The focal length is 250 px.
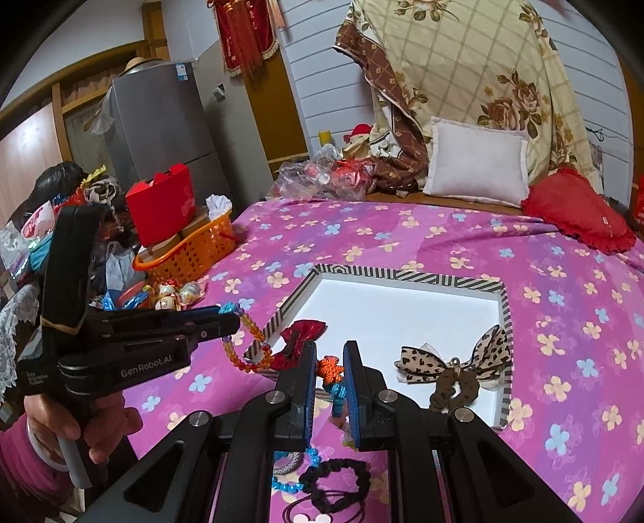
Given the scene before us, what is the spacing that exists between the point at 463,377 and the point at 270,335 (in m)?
0.267

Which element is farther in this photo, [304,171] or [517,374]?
[304,171]

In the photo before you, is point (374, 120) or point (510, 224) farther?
point (374, 120)

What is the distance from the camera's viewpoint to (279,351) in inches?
13.99

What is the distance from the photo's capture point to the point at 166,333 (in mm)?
133

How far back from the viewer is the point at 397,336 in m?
0.327

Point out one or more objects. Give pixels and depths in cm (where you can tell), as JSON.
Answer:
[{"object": "grey metal refrigerator", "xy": [160, 124], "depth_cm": 91.6}, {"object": "leopard bow", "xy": [455, 362], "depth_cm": 25.9}, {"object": "white panelled wall", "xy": [317, 81], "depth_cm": 95.8}, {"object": "necklace", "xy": [250, 345]}]

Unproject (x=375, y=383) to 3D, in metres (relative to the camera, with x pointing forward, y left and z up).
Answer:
(0.087, -0.019, -0.037)

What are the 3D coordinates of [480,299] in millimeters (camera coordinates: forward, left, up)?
(334, -245, -21)

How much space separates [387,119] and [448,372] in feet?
3.171

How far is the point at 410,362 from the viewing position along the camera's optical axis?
250 millimetres

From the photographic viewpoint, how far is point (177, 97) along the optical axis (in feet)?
3.060

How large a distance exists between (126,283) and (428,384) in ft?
4.438

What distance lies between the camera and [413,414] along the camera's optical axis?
0.216 ft

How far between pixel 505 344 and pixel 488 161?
30.62 inches

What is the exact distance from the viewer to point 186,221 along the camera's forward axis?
0.591 m

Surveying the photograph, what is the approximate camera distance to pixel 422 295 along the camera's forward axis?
375mm

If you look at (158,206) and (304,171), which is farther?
(304,171)
